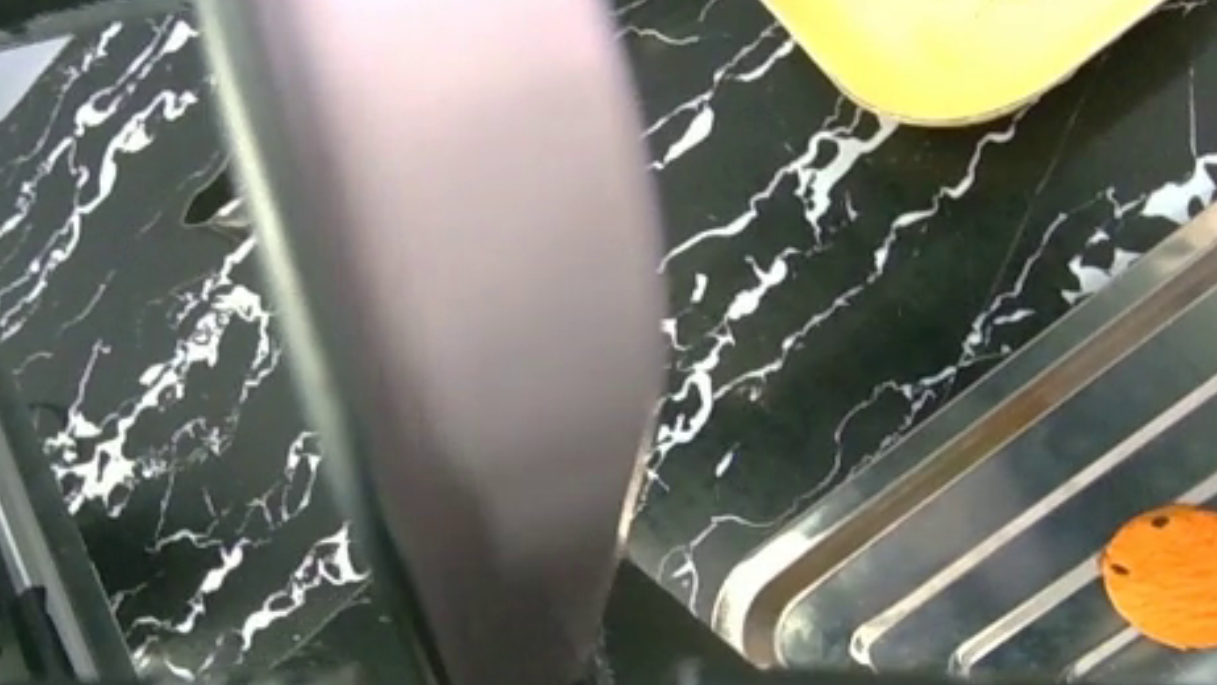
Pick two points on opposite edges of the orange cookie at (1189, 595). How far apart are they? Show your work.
Physical size ≈ 4.1 cm
Opposite edges: (1189, 507), (1189, 646)
Apparent size = 646 − 507 = 139 px
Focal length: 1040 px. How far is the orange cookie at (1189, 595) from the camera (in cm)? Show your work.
Distance from the camera = focal length × physical size ÷ apparent size = 1040 × 4.1 ÷ 139 = 30.7 cm
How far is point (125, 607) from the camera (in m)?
0.510
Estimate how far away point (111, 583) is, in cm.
51.7
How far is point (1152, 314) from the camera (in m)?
0.324
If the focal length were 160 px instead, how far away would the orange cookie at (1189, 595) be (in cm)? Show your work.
Distance from the camera = focal length × physical size ÷ apparent size = 160 × 4.1 ÷ 139 = 4.7 cm
